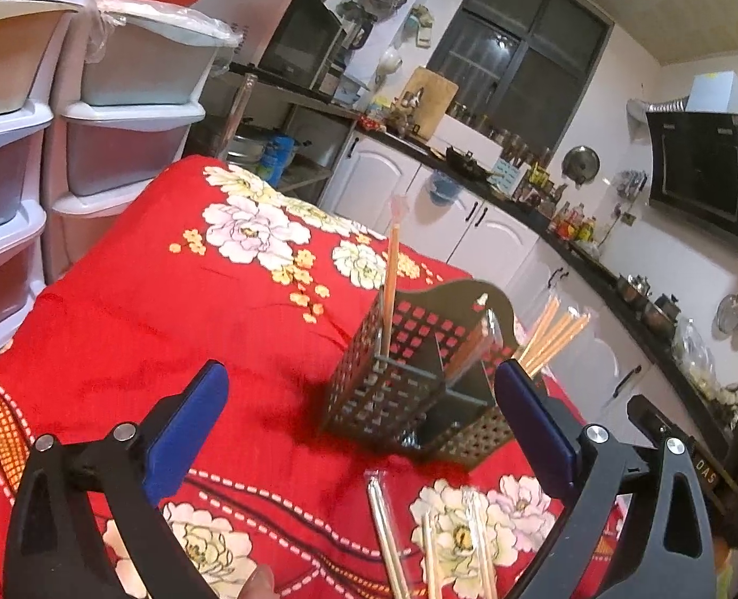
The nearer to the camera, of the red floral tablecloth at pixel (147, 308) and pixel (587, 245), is the red floral tablecloth at pixel (147, 308).
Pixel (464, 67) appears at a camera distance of 194.9 cm.
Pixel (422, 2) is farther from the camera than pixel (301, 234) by 101.2 cm.
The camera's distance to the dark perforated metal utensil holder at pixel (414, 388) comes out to 23.7 cm.
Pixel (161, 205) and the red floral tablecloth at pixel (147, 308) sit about 20.8 cm from each other.
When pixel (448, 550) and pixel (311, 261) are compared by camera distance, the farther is pixel (311, 261).
